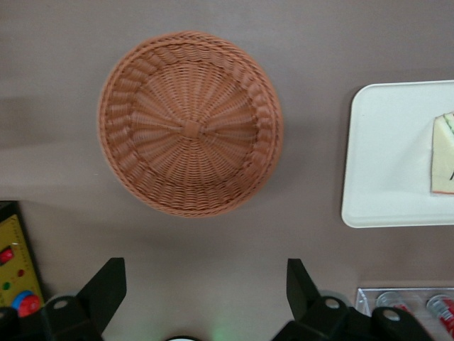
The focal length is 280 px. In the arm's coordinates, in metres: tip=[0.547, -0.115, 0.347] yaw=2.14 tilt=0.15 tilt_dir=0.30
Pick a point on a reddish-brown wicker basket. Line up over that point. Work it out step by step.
Reddish-brown wicker basket: pixel (189, 118)
Going straight down, the gripper lands at: (228, 145)
Offset right in the image ≈ -0.066 m
Offset up in the image ≈ 0.046 m
Image right, in the arm's axes = (cos(yaw), sin(yaw)) = (cos(2.14), sin(2.14)) = (-0.539, 0.842)
Image up, in the arm's axes = (-sin(yaw), cos(yaw)) = (-0.842, -0.539)
Move = offset right × image right + offset up × image up = -0.066 × (-0.539, 0.842) + 0.046 × (-0.842, -0.539) = (-0.003, -0.080) m
New position = tip + move = (0.547, -0.115) + (-0.003, -0.080) = (0.544, -0.195) m
Length of the move = √((-0.003)² + (-0.080)²) = 0.080 m
Already lined up (within 0.02 m)? 0.080 ≥ 0.02, so no
